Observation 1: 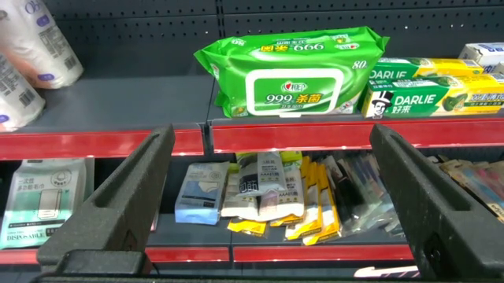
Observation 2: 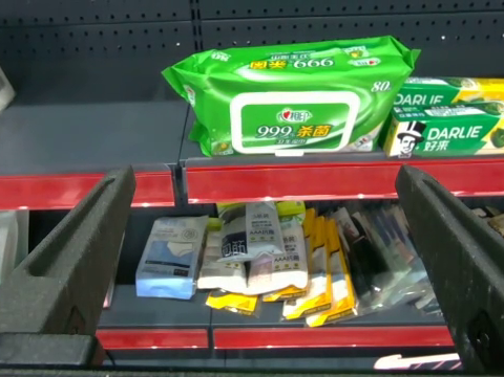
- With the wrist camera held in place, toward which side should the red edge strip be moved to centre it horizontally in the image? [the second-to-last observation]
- Right.
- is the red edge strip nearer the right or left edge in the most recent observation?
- Right.
